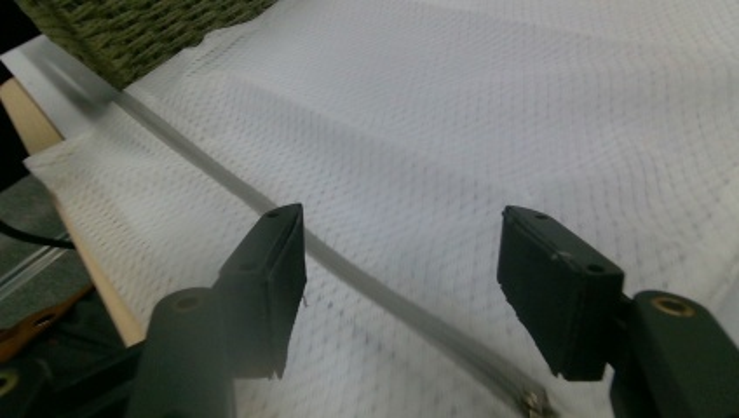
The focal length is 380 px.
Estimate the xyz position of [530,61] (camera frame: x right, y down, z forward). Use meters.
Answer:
(0.105, -0.095, 0.242)

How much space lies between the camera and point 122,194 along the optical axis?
0.798 feet

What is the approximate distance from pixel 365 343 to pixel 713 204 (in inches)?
6.45

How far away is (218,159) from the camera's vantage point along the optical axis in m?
0.241

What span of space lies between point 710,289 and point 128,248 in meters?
0.284

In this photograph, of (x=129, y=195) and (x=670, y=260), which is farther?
(x=129, y=195)

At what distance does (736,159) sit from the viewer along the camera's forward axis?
17.3 cm

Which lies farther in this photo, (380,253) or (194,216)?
(194,216)

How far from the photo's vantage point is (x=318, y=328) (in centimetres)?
16.2

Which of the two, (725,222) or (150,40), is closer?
(725,222)

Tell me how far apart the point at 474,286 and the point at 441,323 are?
21 millimetres

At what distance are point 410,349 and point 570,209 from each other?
3.81 inches

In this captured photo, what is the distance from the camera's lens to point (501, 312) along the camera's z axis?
0.148 m

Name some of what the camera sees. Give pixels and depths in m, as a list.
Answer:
- zipper (349, 265): 0.177 m

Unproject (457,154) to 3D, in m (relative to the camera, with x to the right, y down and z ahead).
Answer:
(0.048, -0.030, 0.204)

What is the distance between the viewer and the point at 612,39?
239mm

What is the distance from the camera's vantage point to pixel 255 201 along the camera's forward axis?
21.3 centimetres

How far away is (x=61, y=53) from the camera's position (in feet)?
1.326
